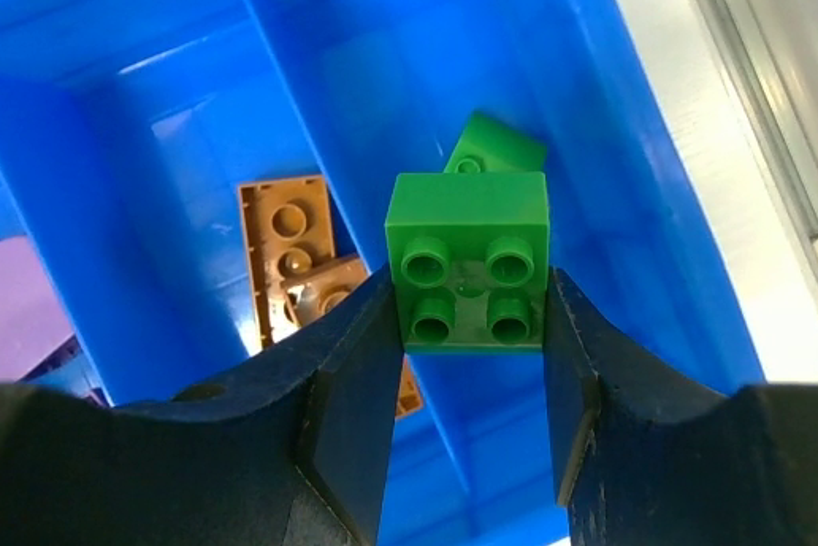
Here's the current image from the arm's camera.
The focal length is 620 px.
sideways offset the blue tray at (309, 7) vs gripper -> 66 millimeters left
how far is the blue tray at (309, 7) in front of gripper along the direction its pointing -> 125 millimeters
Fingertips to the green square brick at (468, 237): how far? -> 23 millimeters
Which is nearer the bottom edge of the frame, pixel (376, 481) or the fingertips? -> pixel (376, 481)
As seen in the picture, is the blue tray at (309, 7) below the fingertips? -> no
